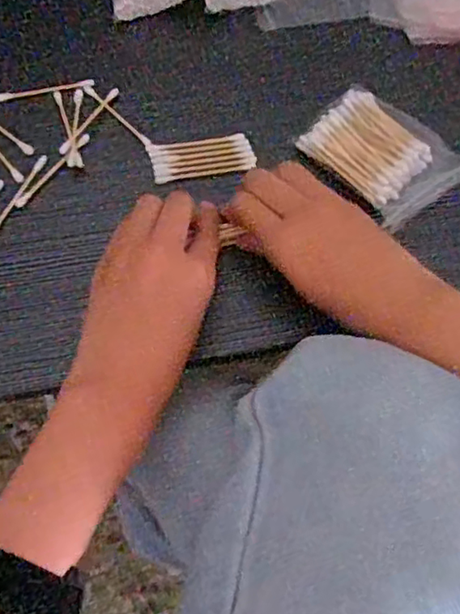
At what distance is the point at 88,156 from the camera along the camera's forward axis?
0.410m

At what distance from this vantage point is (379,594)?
10.36 inches

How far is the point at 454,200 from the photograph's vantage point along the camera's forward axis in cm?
40.4

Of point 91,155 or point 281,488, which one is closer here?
point 281,488

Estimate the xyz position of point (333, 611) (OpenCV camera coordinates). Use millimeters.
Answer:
(44, 130, 269)

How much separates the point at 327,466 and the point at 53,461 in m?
0.129

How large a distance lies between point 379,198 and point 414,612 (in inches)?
9.56

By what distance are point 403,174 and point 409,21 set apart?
0.497ft

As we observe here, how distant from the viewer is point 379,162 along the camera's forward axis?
40.4 cm

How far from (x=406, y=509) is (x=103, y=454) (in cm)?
14.4

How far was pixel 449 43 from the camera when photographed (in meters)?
0.458

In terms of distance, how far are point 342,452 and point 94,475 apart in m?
0.119

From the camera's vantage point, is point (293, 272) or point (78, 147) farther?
point (78, 147)

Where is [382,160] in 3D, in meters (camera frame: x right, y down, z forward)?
(0.103, -0.098, 0.405)

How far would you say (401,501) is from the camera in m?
0.270

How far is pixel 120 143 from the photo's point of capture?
1.367 ft

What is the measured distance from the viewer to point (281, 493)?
11.56 inches

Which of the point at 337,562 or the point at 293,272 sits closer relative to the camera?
the point at 337,562

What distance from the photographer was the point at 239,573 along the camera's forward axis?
295 millimetres

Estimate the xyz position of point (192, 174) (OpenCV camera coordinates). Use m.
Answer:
(-0.026, -0.090, 0.412)

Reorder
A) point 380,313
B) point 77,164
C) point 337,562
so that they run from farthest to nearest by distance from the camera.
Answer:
point 77,164
point 380,313
point 337,562

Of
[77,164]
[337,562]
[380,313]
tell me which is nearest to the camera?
[337,562]

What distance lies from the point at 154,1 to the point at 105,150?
0.130m
